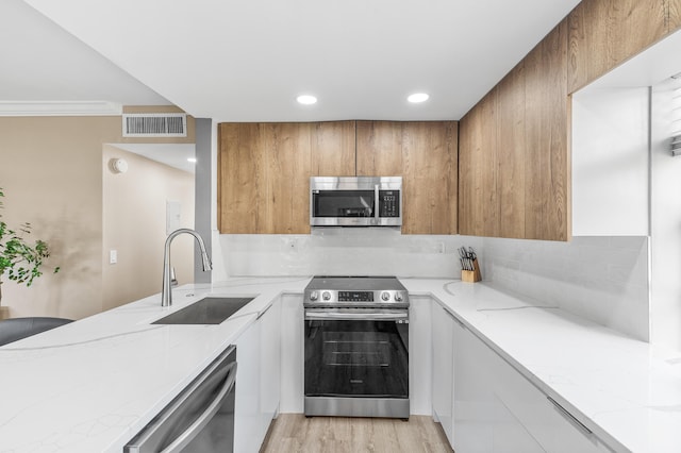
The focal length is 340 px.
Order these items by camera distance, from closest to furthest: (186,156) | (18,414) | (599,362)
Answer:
(18,414) < (599,362) < (186,156)

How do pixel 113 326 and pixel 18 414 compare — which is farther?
pixel 113 326

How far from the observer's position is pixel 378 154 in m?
2.77

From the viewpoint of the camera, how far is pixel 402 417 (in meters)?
2.35

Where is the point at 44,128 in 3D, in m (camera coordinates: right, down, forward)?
(-2.67, -0.89, 3.04)

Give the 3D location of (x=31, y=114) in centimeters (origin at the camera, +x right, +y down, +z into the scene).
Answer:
(-276, -100, 302)

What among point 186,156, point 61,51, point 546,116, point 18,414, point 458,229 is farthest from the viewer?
point 186,156

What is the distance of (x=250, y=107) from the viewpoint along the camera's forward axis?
2469mm

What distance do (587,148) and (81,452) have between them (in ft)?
6.01

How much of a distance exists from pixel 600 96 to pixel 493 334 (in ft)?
3.44

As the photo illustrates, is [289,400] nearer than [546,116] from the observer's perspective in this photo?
No

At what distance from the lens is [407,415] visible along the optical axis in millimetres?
2344

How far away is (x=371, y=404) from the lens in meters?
2.36

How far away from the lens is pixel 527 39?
5.08ft

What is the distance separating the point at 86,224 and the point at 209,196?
1314mm

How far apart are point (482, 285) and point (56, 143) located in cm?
388

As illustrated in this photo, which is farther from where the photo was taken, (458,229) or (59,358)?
(458,229)

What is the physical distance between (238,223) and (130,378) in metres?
1.88

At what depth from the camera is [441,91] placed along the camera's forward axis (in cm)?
218

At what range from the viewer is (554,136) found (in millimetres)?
1449

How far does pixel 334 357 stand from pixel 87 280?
93.4 inches

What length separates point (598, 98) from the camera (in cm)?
134

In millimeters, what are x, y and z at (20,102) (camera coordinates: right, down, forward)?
(-2816, -1092, 2973)
